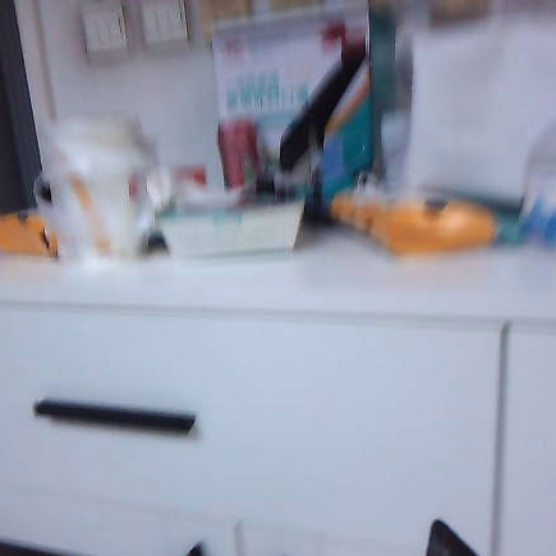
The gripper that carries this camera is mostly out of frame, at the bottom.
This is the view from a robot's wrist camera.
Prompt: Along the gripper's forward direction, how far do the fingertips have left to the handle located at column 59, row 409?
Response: 12.2 inches

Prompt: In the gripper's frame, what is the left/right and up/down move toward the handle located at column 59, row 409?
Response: left by 6.3 inches, down by 10.0 inches

